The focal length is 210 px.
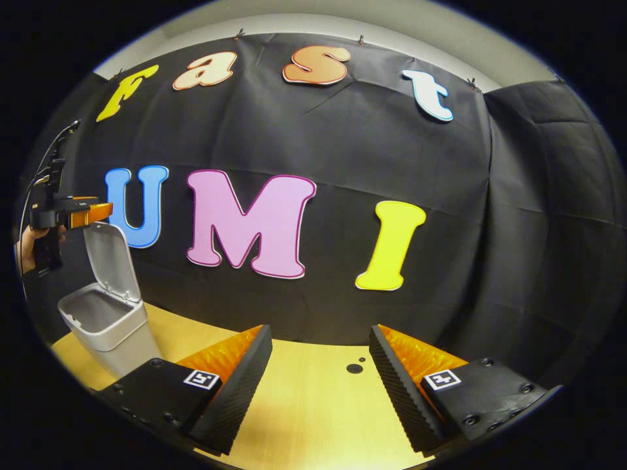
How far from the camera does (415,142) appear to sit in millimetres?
503

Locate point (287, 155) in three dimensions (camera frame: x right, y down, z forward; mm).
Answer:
(-66, -230, 492)

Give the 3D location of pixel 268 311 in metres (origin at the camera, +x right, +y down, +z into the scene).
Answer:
(-0.141, 0.269, 0.599)

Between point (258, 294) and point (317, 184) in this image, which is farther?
point (258, 294)

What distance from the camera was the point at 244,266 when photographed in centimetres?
55.4

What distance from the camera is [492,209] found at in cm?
53.5

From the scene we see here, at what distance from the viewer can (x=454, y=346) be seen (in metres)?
0.564

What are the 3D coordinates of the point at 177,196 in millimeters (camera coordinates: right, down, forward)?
(-393, -130, 496)

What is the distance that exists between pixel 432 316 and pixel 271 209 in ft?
2.304

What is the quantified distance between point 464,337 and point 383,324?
358mm

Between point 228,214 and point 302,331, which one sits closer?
point 228,214

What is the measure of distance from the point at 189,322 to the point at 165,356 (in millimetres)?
211

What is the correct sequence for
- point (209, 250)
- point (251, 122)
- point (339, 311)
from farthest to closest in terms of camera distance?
point (339, 311), point (209, 250), point (251, 122)

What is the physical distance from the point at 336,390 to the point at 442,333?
1.725 feet

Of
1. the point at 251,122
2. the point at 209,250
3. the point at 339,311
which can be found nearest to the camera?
the point at 251,122

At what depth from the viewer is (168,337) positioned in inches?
20.37

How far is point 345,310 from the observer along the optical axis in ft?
1.977

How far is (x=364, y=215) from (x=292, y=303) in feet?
1.169

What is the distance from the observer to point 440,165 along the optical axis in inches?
20.43

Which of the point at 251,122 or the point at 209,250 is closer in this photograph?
the point at 251,122

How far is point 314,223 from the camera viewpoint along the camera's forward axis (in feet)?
1.746

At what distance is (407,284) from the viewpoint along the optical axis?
1.943 feet

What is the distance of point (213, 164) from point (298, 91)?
0.336 meters
